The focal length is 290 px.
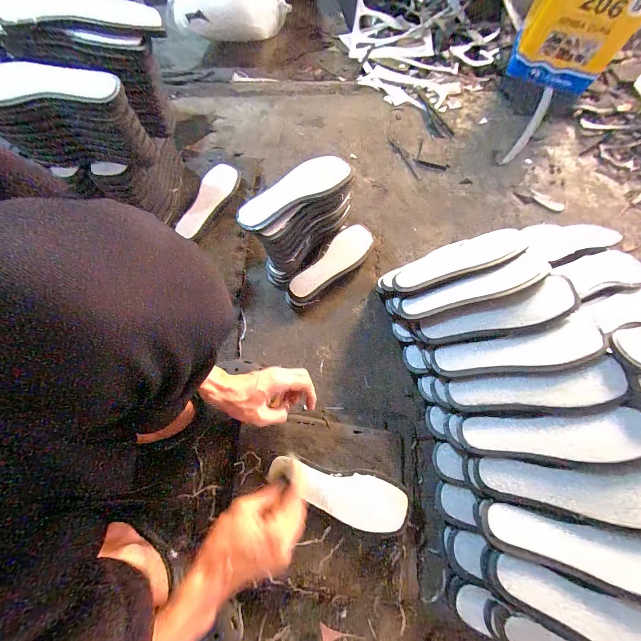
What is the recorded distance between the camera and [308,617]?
1.482 ft

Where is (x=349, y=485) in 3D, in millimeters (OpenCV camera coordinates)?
(47, 273, 477)

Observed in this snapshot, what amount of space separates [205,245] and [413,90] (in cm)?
79.8

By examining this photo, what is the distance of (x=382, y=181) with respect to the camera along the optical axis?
747 mm

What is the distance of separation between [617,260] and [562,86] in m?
0.64

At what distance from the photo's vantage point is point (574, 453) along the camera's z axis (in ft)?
1.31

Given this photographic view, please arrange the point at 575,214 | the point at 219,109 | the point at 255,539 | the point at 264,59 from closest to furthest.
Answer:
the point at 255,539, the point at 575,214, the point at 219,109, the point at 264,59

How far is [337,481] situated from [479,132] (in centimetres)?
97.3

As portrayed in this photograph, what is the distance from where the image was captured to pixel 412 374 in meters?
0.55

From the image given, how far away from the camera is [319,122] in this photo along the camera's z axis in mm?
837

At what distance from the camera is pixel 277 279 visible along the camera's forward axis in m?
0.63

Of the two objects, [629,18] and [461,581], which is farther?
[629,18]

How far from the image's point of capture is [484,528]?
1.380 feet

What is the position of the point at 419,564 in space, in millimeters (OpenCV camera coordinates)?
(157, 386, 458)

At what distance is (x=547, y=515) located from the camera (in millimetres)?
405

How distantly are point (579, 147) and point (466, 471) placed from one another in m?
0.93

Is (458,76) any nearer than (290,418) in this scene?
No

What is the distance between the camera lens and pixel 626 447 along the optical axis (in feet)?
1.25

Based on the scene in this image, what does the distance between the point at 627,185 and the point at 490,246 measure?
0.59m

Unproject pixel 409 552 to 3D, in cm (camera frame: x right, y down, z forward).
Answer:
(14.1, 36.8, 45.8)

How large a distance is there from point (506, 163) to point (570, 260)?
1.331 ft

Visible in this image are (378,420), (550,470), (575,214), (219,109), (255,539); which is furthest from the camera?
(219,109)
